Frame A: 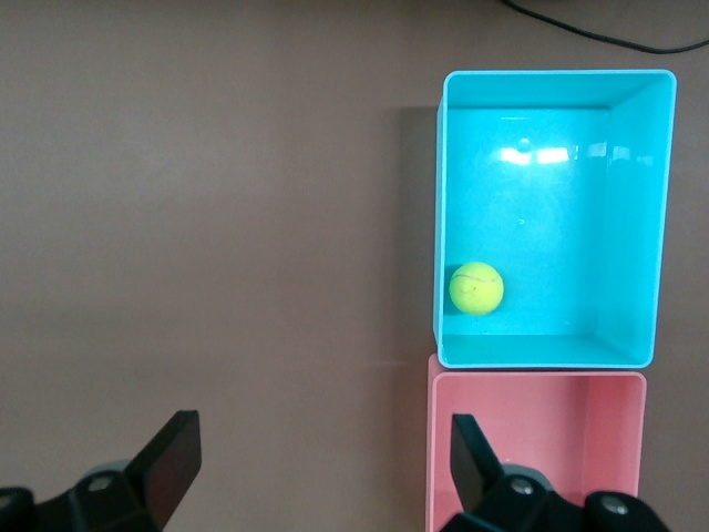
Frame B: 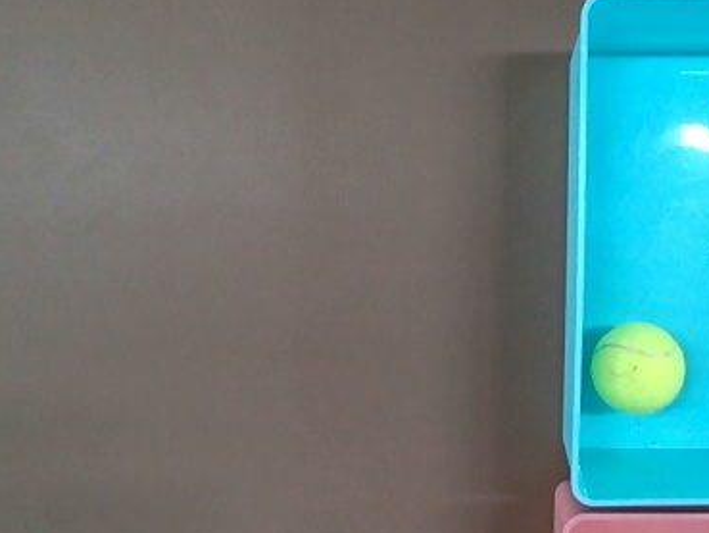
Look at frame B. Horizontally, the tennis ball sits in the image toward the right.
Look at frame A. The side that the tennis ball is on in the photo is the right.
